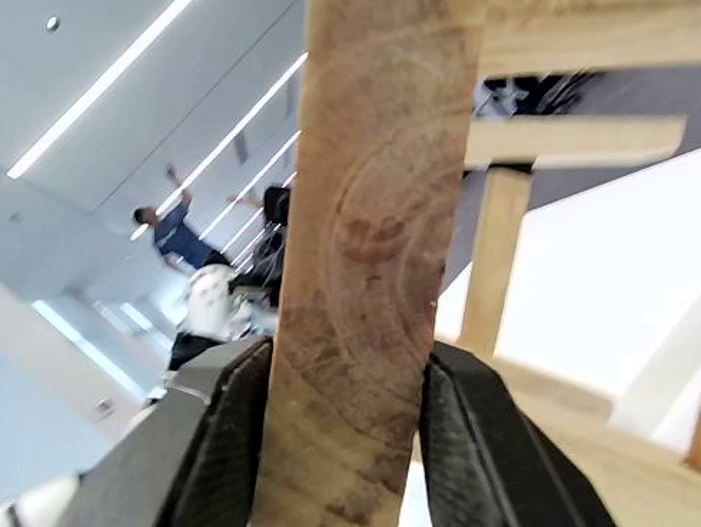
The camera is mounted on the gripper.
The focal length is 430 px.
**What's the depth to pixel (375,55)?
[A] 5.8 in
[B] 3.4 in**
B

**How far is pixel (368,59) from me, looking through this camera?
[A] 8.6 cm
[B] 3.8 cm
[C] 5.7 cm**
A

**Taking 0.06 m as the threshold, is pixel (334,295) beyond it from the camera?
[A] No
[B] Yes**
B

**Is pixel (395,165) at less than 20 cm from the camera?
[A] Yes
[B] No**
A

